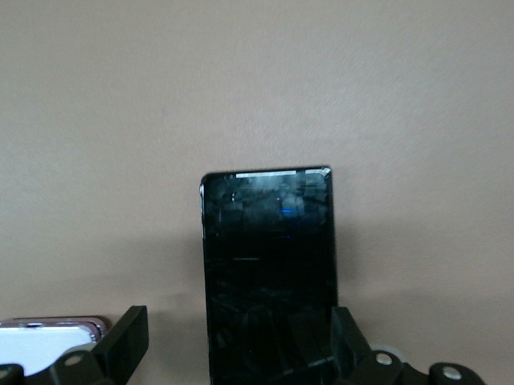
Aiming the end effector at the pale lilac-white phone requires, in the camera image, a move down.
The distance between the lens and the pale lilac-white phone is 6.8 inches.
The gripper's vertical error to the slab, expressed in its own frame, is 1.0 inches up.
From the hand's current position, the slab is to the right.
